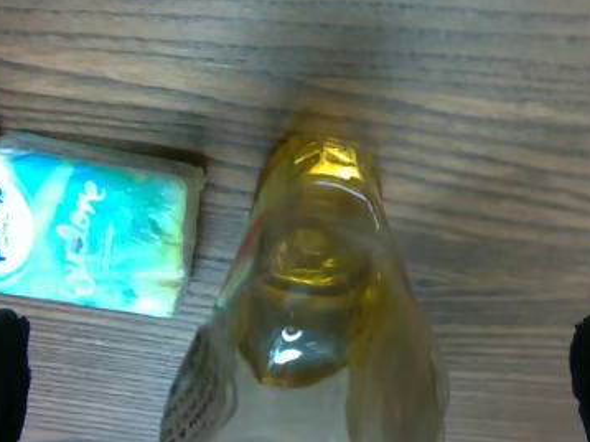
does the gripper need to shift left to line up with the teal packet
Yes or no?
=> yes
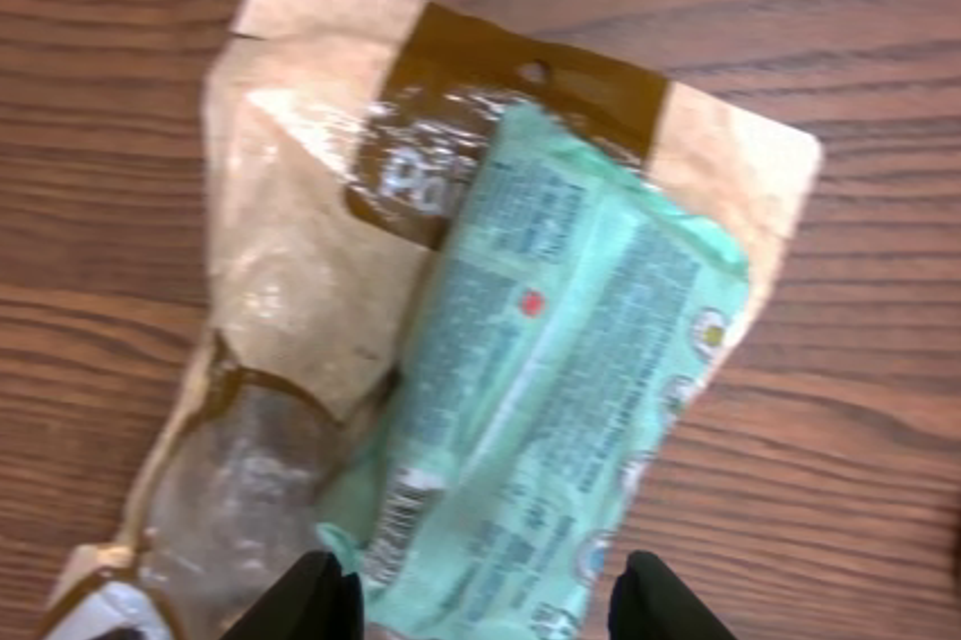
does the gripper need to shift left to line up with the pale blue packet
Yes or no?
=> no
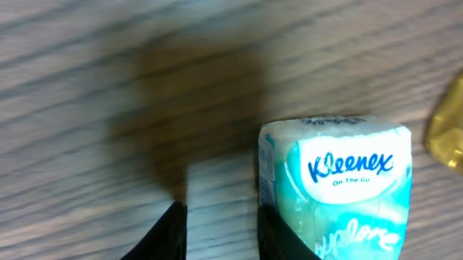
does the gripper need to shift left to line up with the yellow bottle
Yes or no?
=> no
